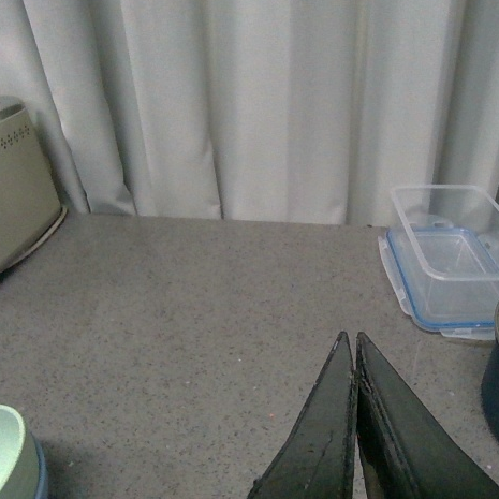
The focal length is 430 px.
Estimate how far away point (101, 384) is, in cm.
40.2
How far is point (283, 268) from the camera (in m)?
0.563
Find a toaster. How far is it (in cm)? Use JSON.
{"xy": [13, 209], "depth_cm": 55.6}
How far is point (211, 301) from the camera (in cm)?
50.7
